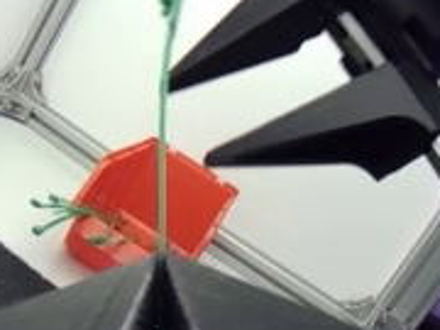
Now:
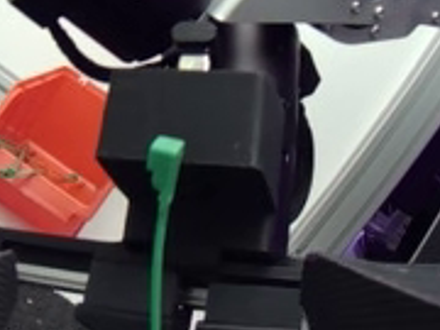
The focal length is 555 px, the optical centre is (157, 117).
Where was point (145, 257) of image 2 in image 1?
hidden
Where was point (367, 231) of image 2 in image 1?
out of view
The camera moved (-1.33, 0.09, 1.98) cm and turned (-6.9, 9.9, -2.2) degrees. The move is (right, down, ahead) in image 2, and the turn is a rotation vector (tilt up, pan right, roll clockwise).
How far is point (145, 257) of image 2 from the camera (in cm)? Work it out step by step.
In image 1: hidden, so can't triangulate
Depth: about 17.6 cm
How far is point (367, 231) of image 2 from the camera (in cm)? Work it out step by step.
In image 1: out of view, so can't triangulate
Depth: about 144.5 cm
